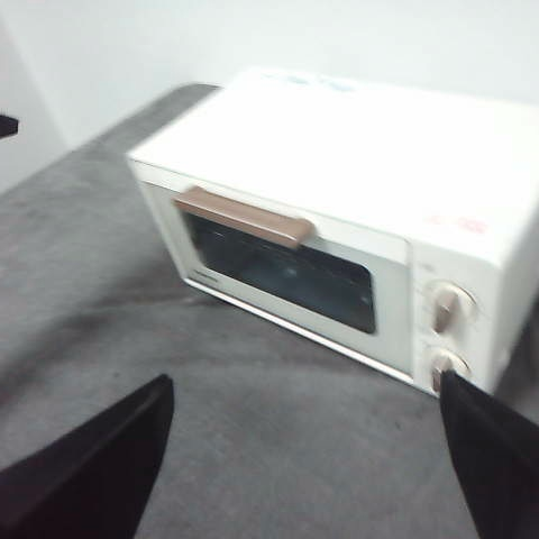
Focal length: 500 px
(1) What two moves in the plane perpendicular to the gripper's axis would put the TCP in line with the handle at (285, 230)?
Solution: You'd move 1.6 centimeters to the left and 4.4 centimeters down.
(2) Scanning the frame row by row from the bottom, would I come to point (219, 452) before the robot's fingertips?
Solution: Yes.
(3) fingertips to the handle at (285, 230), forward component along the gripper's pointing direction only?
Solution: I'd say 27.5 centimeters.
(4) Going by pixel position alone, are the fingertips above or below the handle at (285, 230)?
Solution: The fingertips appear below the handle at (285, 230) in the shot.
